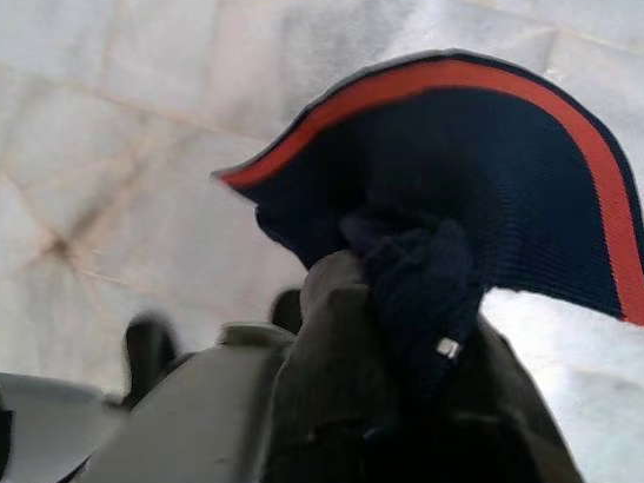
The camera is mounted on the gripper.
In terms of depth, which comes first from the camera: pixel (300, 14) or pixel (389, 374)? Pixel (389, 374).
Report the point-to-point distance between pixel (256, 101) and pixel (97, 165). Approx. 0.241 meters.
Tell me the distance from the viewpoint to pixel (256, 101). Approx. 0.615 meters.
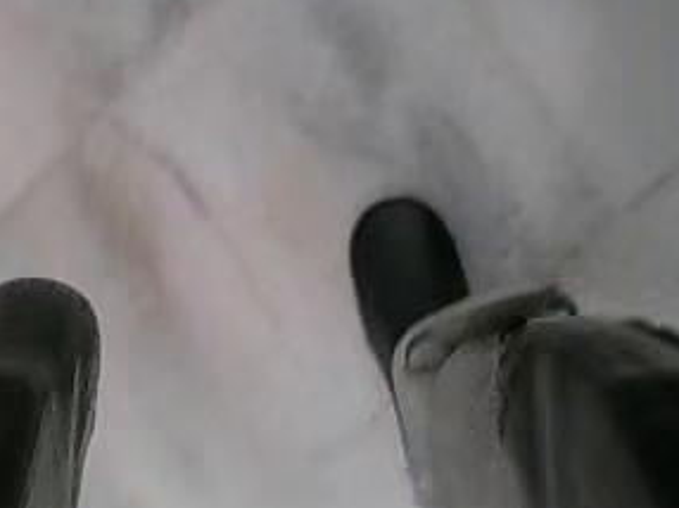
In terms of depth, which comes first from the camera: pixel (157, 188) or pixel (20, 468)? Pixel (20, 468).
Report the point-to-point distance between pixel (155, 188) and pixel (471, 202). Approx. 0.212 meters.
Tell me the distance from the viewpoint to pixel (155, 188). Approx. 0.654 meters.
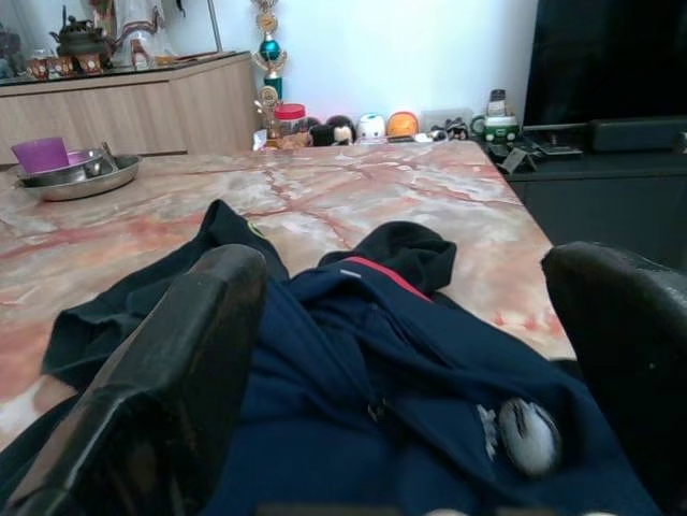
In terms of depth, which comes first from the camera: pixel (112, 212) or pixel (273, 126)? Pixel (112, 212).
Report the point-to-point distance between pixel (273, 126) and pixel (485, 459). Approx. 1.343 meters.
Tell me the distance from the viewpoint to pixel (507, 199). Approx. 0.560 meters.
